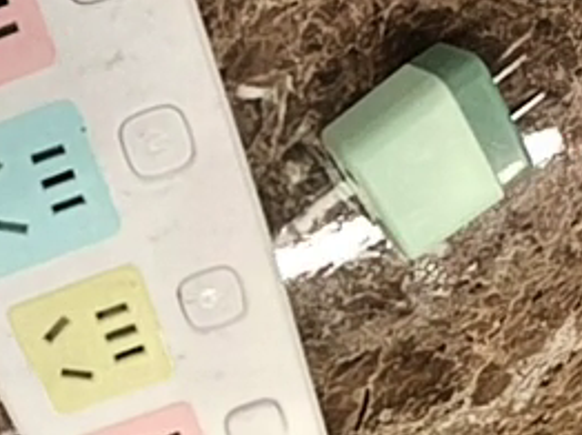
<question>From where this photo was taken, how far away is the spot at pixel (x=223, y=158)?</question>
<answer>Estimated at 174 millimeters.</answer>
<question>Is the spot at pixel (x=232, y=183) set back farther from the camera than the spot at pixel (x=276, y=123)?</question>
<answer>no</answer>
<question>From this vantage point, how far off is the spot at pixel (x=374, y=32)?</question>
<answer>Approximately 207 millimeters.</answer>
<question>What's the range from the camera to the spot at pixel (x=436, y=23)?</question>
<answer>That's 211 millimeters.</answer>
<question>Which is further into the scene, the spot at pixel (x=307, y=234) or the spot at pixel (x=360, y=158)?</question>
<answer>Probably the spot at pixel (x=307, y=234).</answer>
